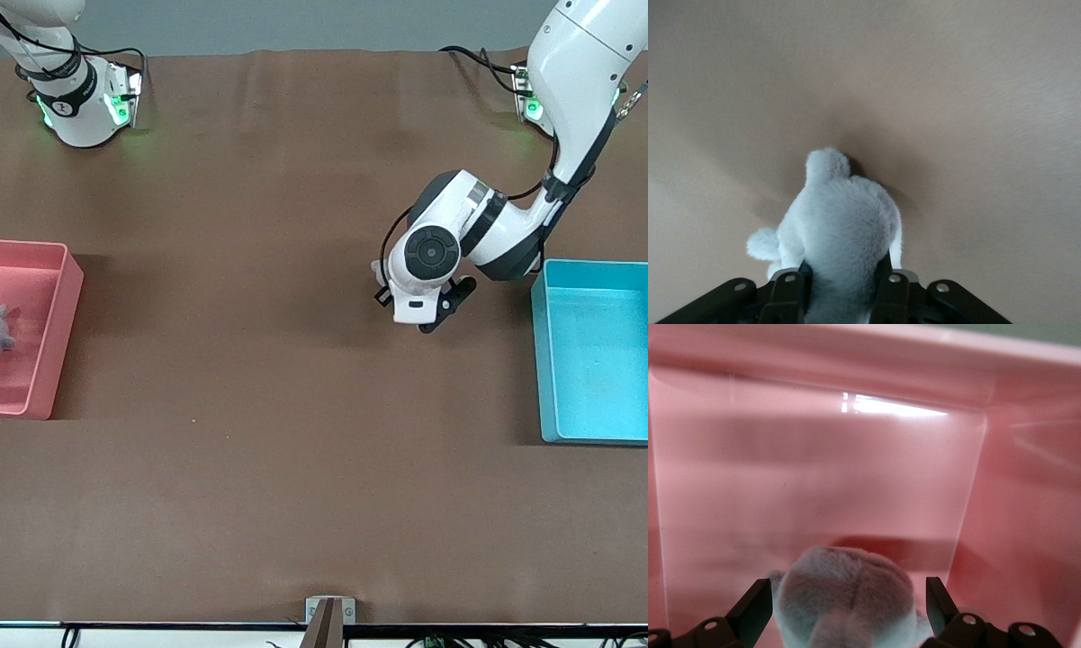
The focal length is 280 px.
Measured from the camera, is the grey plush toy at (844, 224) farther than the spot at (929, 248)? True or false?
false

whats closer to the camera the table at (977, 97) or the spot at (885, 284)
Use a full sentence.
Measured from the camera, the closer of the table at (977, 97) and the spot at (885, 284) is the spot at (885, 284).

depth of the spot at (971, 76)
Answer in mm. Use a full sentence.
The spot at (971, 76) lies at roughly 135 millimeters from the camera.

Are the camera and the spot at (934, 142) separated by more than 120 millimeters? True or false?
true

